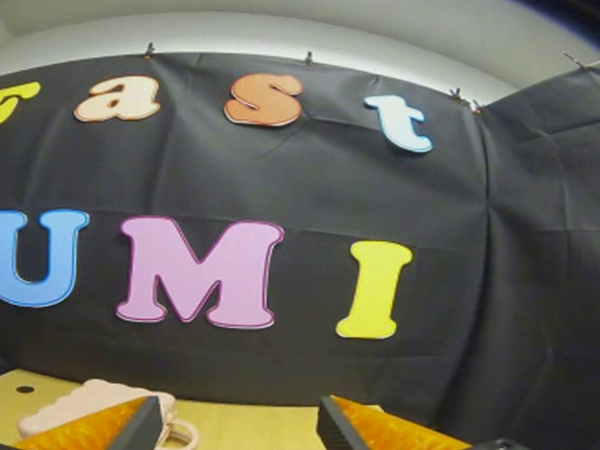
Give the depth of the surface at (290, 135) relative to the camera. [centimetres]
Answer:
72.7
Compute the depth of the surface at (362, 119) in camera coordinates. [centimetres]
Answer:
77.9
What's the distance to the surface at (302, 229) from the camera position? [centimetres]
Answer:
70.3
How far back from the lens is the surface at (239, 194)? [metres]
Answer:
0.682
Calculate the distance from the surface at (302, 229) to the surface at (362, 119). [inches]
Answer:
15.4
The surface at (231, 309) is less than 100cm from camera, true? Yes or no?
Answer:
yes
